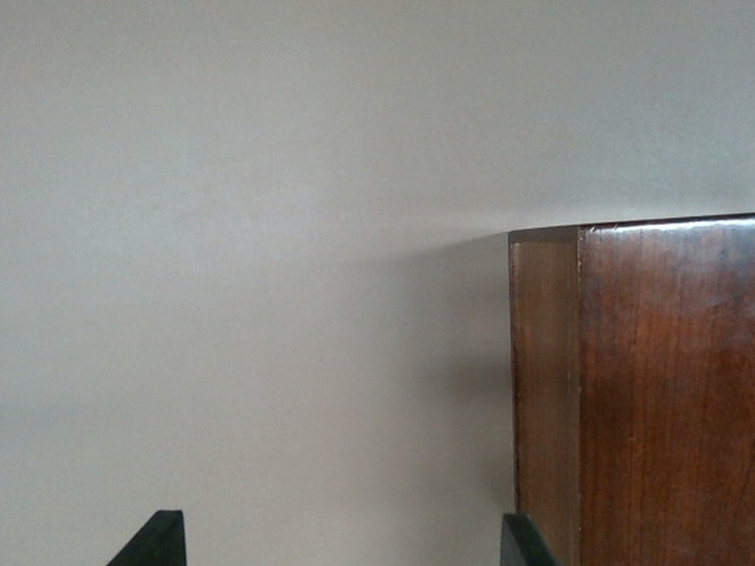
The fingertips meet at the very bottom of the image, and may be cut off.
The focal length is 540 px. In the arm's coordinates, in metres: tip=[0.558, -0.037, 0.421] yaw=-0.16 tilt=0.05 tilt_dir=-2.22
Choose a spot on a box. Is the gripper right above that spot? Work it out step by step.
Box: pixel (677, 416)
Going straight down, the gripper lands at: (377, 342)
Error right in the image: about 0.217 m
Error up in the image: about -0.026 m
Image right, in the arm's axes = (cos(yaw), sin(yaw)) = (cos(-0.16), sin(-0.16)) = (0.987, -0.159)
Image up, in the arm's axes = (-sin(yaw), cos(yaw)) = (0.159, 0.987)
Move = error right * image right + error up * image up = 0.217 * (0.987, -0.159) + (-0.026) * (0.159, 0.987) = (0.210, -0.060) m
Target = tip + move = (0.558, -0.037) + (0.210, -0.060) = (0.768, -0.097) m
Length of the move = sqrt(0.210^2 + (-0.060)^2) = 0.218 m
Lined up (within 0.02 m)? 0.218 >= 0.02, so no
